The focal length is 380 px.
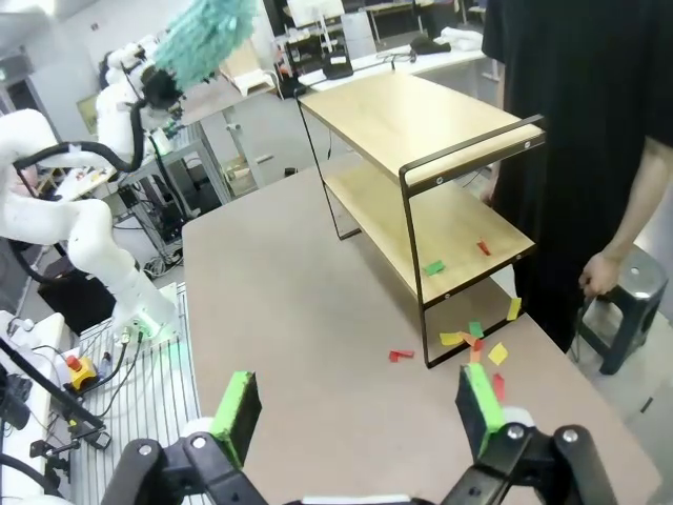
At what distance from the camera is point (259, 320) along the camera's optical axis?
2.491 ft

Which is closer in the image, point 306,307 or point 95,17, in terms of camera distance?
point 306,307

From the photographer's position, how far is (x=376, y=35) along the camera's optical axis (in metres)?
5.437

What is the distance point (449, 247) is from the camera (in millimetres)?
547

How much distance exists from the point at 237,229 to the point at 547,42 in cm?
86.9

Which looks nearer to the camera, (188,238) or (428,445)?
(428,445)

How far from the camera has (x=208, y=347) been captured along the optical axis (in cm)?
73.8

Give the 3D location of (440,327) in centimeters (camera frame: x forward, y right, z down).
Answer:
(63.9, 18.4, 11.6)

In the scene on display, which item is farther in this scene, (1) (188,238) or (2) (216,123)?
(2) (216,123)

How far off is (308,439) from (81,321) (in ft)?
7.380

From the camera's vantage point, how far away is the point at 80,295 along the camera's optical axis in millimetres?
1977

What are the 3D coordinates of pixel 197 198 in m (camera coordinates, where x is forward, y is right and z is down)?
(2.711, -1.033, -0.471)

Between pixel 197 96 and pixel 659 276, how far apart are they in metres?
2.894

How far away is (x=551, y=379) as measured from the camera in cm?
50.6

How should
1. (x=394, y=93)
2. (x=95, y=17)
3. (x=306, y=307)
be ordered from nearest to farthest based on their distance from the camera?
(x=394, y=93) → (x=306, y=307) → (x=95, y=17)

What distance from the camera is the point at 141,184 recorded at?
2362 mm

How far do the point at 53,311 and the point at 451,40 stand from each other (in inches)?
139.60

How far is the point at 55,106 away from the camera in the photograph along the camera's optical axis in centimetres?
466.3

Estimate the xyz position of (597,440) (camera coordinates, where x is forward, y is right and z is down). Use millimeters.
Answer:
(409, 379, 258)

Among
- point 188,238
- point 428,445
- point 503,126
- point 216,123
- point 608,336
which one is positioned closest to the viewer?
point 503,126

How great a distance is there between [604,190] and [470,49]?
1697 mm

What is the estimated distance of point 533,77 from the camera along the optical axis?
57.6cm

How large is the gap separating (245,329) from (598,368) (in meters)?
1.381
